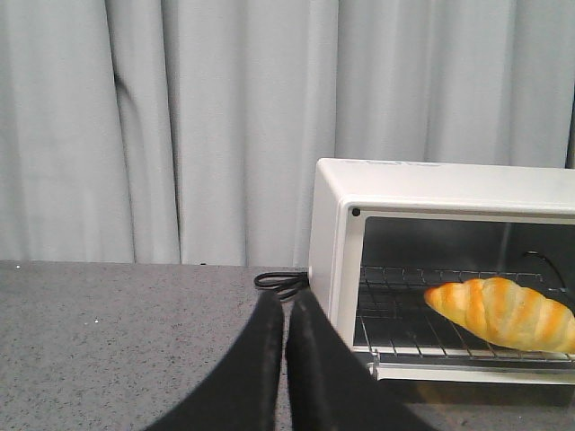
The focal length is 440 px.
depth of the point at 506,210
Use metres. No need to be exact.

0.40 m

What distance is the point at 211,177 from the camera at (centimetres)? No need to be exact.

69 cm

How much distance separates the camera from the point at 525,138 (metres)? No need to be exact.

0.72 m

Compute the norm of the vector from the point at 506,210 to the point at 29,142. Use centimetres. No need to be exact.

66 cm

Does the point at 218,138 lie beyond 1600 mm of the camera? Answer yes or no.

no

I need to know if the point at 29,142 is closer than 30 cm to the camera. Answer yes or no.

no

